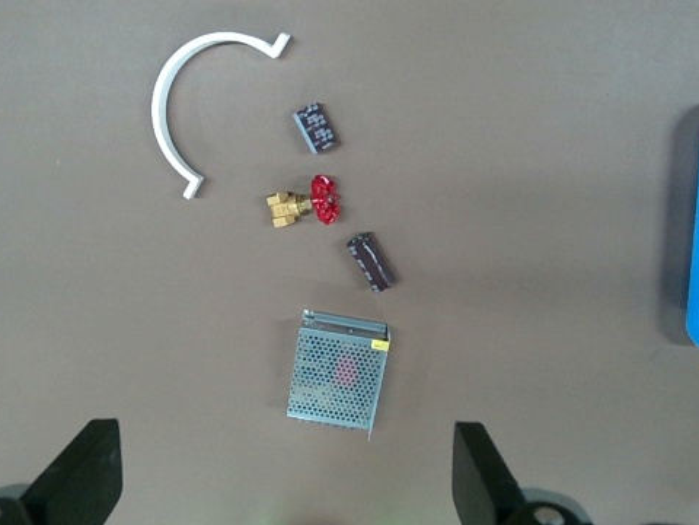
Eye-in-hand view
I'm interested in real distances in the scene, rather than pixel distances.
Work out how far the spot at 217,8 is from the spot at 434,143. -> Approx. 26.6 cm.
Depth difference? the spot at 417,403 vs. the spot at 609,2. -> Approx. 11.6 cm.
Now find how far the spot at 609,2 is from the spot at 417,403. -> Approx. 47.7 cm.
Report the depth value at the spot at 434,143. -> Approx. 60.1 cm.
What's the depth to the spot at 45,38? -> Approx. 57.3 cm.
